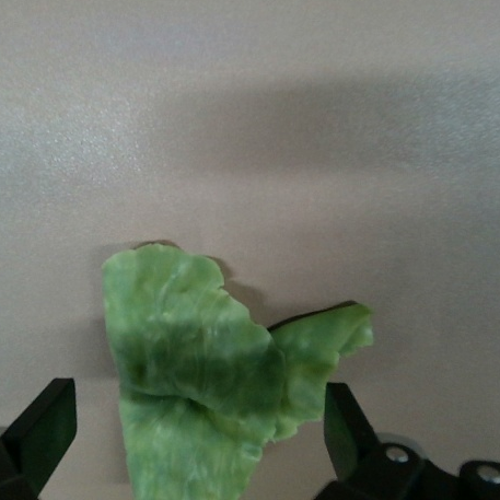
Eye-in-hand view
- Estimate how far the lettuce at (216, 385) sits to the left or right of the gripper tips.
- 0.6 centimeters right
